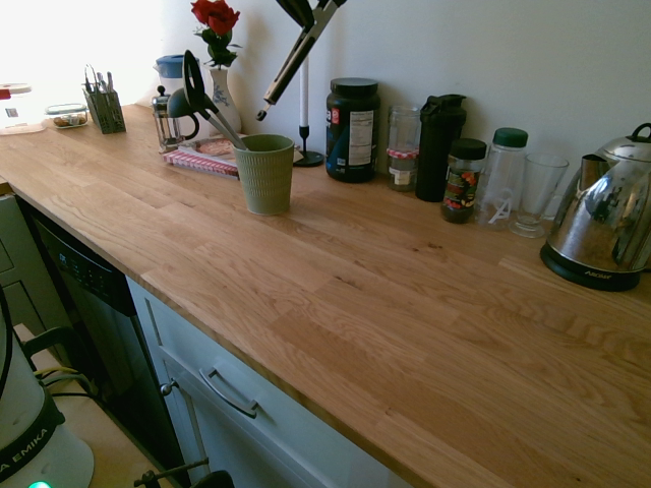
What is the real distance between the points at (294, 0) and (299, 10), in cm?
1.9
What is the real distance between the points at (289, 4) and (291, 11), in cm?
1.5
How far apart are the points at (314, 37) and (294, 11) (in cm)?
5.3
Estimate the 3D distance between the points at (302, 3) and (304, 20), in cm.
2.8
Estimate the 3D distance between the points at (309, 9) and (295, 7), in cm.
2.5
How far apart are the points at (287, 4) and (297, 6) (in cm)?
2.3
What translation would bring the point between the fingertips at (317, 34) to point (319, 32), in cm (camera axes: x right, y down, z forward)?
0.4, 0.1, -0.8
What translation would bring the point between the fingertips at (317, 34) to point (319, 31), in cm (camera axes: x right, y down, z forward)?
0.4, -0.1, -0.9
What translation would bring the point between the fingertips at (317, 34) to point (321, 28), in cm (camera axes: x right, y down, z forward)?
0.7, -0.5, -0.7
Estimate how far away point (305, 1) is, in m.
0.647
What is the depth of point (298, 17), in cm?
67.1
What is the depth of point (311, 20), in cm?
67.1
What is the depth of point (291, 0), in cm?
63.9
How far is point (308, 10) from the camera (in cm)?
65.9
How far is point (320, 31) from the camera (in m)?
0.694
